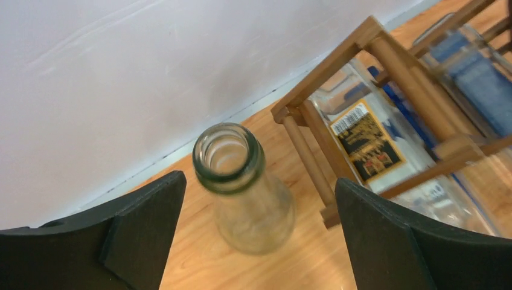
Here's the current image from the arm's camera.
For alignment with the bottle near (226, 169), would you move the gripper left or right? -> left
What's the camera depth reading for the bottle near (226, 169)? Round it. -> 4 inches
